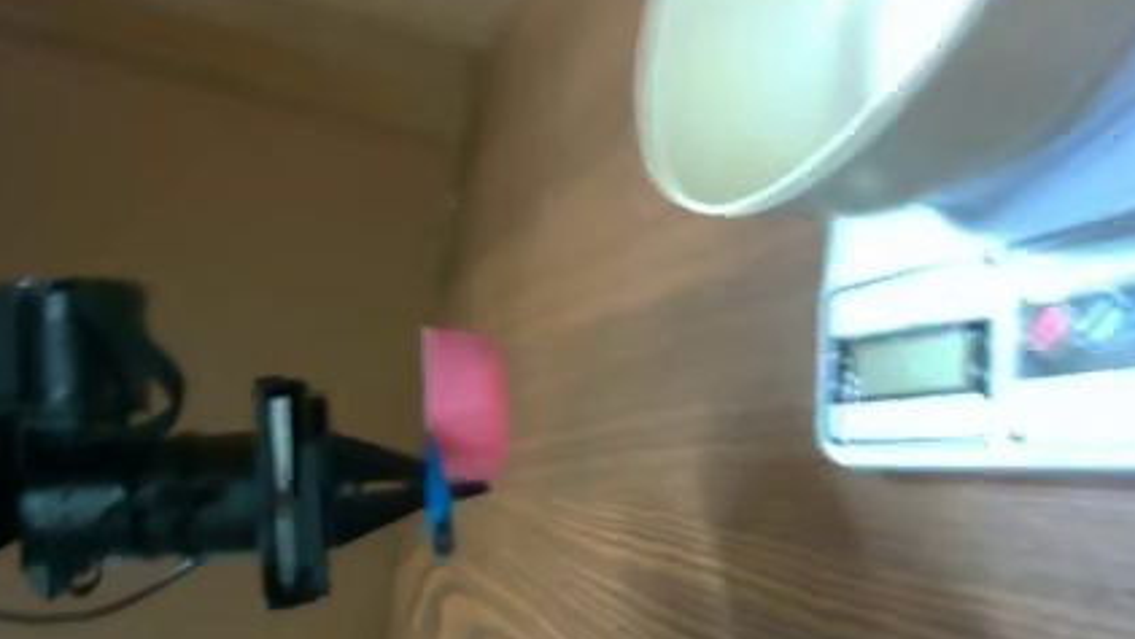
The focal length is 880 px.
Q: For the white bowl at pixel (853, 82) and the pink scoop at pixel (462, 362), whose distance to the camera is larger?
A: The pink scoop is more distant.
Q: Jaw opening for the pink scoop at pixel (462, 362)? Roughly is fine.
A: Somewhere near 37 mm.
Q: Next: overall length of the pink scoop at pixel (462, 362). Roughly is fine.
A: It comes to about 68 mm.
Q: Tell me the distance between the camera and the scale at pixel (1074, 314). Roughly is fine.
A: About 226 mm from the camera.
